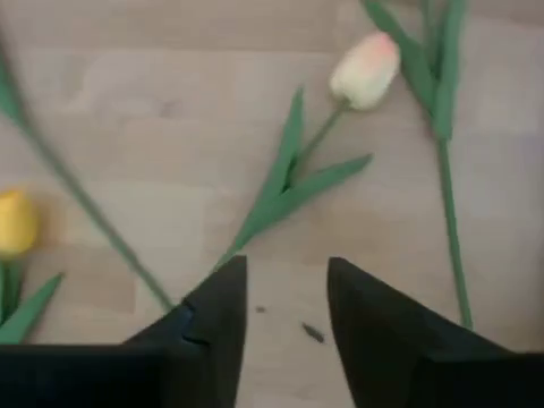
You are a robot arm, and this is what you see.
the point at (296,146) depth: 10 inches
the point at (322,364) depth from viewpoint: 10 inches
depth at the point at (537,205): 9 inches
range the point at (322,364) to the point at (24,258): 9 inches
sensor-to-point at (393,19) distance: 10 inches
the point at (24,258) range from camera: 11 inches
est. distance the point at (321,268) to the point at (296,146): 3 inches
viewer distance to the point at (321,268): 10 inches
